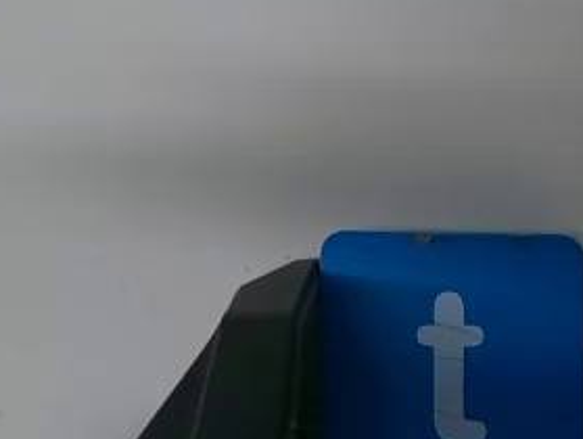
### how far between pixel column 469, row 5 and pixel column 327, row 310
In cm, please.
Roughly 5.1 cm.

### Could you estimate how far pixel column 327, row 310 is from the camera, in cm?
Depth: 9.2 cm.

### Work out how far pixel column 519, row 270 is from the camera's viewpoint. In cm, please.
Somewhere near 9.1 cm.

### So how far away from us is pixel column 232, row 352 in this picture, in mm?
I'd say 74 mm.

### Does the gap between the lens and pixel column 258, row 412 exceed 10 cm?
no

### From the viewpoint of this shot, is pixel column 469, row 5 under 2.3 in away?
no

